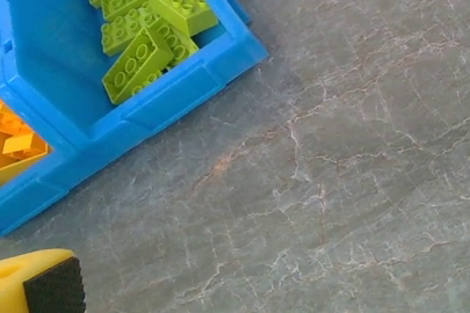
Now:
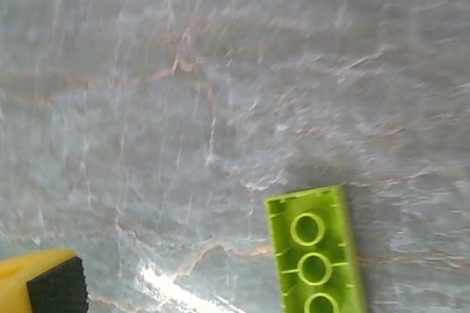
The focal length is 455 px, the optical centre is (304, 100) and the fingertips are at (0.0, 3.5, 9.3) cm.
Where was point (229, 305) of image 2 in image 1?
out of view
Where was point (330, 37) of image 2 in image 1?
[187, 275]
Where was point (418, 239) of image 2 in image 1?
out of view
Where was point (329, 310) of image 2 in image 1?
out of view
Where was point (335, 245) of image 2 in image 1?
out of view
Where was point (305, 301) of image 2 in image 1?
out of view
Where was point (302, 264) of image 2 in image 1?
out of view
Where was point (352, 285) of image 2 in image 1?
out of view
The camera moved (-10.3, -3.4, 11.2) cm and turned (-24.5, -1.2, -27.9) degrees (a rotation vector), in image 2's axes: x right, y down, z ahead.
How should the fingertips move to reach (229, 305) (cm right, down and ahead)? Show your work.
Same point in image 1: out of view, so can't triangulate
Depth ≈ 21.3 cm
Right of the camera = (x - centre x) * depth / focal length = (229 - 304) * 21.3 / 455 = -3.5 cm
Down from the camera = (y - centre y) * depth / focal length = (305 - 100) * 21.3 / 455 = 9.6 cm
Offset = (right, down, depth) - fingertips = (-3.5, 9.6, 21.3) - (0.0, 3.5, 9.3) = (-3.5, 6.1, 12.0) cm
If I closed now, would that point be between the fingertips? no
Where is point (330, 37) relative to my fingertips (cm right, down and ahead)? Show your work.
Same point in image 1: (187, 275)
Lens distortion: small
Without the rotation = (187, 275) rotated by (24.5, 1.2, 27.9) degrees = (182, 11)
Parallax in x = 182 - 330 = -148 px
Pixels from centre = 182 - 304 = -122 px
Depth = (focal length * move right - pixels from centre * move ahead) / parallax = (455 * (-10.3) - (-122) * 11.2) / (-148) = (-4686.5 - (-1366.4)) / (-148) = -3320.1 / (-148) = 22.4 cm
Right of the camera = (x - centre x) * depth / focal length = (330 - 304) * 22.4 / 455 = 1.3 cm
Down from the camera = (y - centre y) * depth / focal length = (37 - 100) * 22.4 / 455 = -3.1 cm
Offset = (right, down, depth) - fingertips = (1.3, -3.1, 22.4) - (0.0, 3.5, 9.3) = (1.3, -6.6, 13.1) cm
If I closed now, would that point be between the fingertips? no
